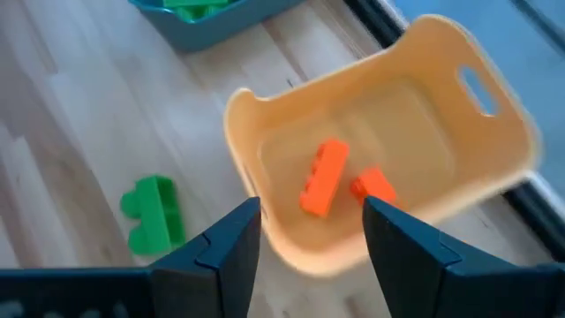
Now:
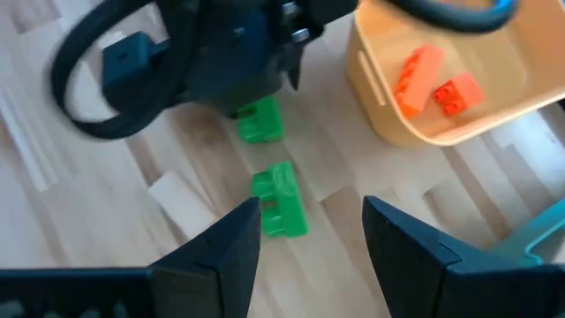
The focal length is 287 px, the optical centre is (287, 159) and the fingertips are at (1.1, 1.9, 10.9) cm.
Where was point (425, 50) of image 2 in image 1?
[328, 146]
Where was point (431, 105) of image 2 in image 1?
[346, 198]
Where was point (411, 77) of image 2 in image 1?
[314, 176]
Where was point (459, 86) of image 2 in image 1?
[367, 182]
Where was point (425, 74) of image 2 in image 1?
[328, 172]
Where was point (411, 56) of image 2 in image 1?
[319, 150]
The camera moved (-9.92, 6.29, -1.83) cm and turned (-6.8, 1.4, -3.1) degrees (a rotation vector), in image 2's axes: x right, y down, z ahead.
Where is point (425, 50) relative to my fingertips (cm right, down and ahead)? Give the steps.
Same point in image 1: (328, 146)
Lens distortion: small
Without the rotation = (328, 146) rotated by (6.8, -1.4, 3.1) degrees = (323, 114)
Parallax in x = 323 − 425 = -102 px
Pixels from centre = 323 − 287 = 36 px
Depth = (focal length × move right − pixels from centre × move ahead) / parallax = (287 × (-9.92) − 36 × (-1.83)) / (-102) = (-2847.04 − (-65.88)) / (-102) = -2781.16 / (-102) = 27.3 cm
Right of the camera ≈ 13.3 cm
Down from the camera ≈ -10.5 cm
From the fingertips = (right, down, depth) − fingertips = (13.3, -10.5, 27.3) − (1.1, 1.9, 10.9) = (12.2, -12.4, 16.4) cm
Between the fingers? no
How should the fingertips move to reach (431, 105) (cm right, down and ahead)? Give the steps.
Same point in image 1: (346, 198)
Lens distortion: small
Without the rotation = (346, 198) rotated by (6.8, -1.4, 3.1) degrees = (337, 167)
Parallax in x = 337 − 431 = -94 px
Pixels from centre = 337 − 287 = 50 px
Depth = (focal length × move right − pixels from centre × move ahead) / parallax = (287 × (-9.92) − 50 × (-1.83)) / (-94) = (-2847.04 − (-91.5)) / (-94) = -2755.54 / (-94) = 29.3 cm
Right of the camera ≈ 14.8 cm
Down from the camera ≈ -5.6 cm
From the fingertips = (right, down, depth) − fingertips = (14.8, -5.6, 29.3) − (1.1, 1.9, 10.9) = (13.7, -7.5, 18.4) cm
Between the fingers? no
